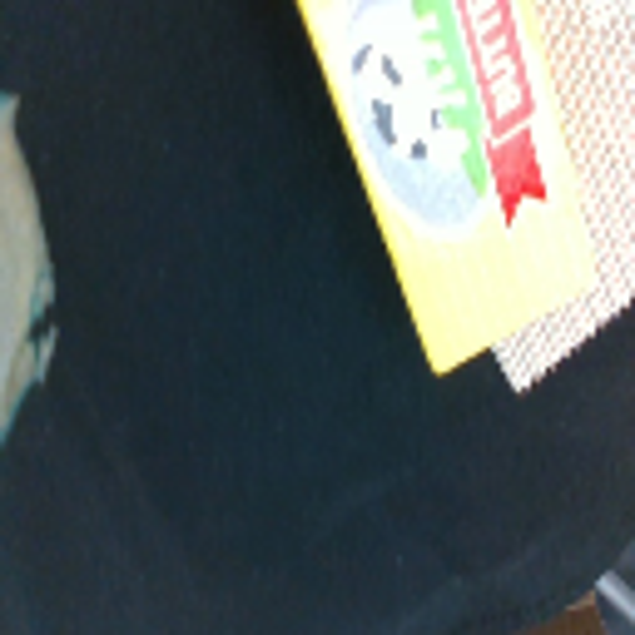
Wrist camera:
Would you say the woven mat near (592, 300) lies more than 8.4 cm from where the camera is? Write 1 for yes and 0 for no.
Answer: 1
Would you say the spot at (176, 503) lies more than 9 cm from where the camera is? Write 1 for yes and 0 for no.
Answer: 1
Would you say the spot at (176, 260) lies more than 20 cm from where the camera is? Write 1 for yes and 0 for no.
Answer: 0
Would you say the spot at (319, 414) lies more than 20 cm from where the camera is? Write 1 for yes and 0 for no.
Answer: 0
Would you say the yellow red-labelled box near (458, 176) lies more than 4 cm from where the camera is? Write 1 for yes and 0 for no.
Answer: 1
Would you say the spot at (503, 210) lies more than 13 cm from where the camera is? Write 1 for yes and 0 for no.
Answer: 0
